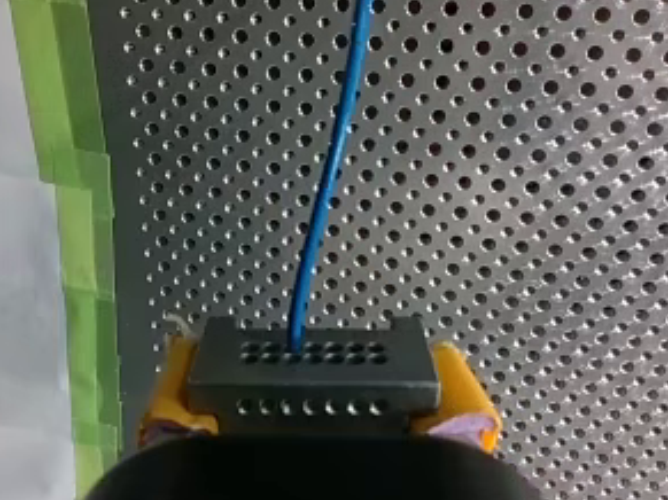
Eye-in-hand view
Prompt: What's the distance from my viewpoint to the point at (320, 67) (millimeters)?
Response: 412

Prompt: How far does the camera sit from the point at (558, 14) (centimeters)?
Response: 38.5

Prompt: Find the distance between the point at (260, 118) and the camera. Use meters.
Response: 0.430

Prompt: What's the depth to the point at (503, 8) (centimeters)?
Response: 38.5

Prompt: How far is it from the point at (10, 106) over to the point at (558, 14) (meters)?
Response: 0.342

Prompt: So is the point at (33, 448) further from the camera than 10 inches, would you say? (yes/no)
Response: yes

